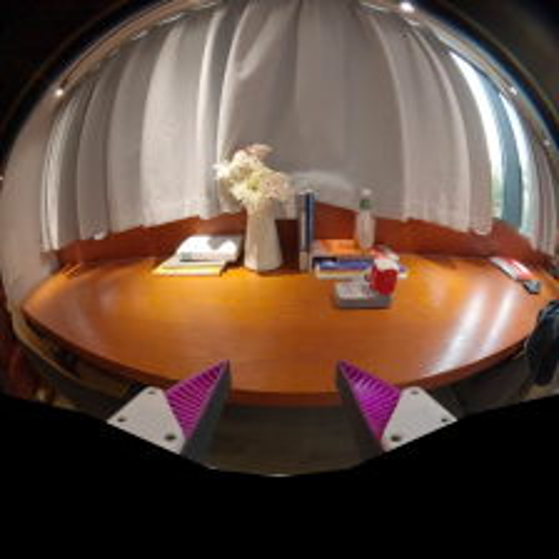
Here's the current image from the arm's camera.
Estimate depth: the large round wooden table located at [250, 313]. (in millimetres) It's roughly 488 mm from the lens.
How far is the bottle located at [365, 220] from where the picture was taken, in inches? It's 24.0 in away.
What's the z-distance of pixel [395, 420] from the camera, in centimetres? Depth: 7.0 cm.
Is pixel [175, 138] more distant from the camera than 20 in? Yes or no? yes
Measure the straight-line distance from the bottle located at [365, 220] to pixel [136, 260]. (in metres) Best guess: 1.002 m.
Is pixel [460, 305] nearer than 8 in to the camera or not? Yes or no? no
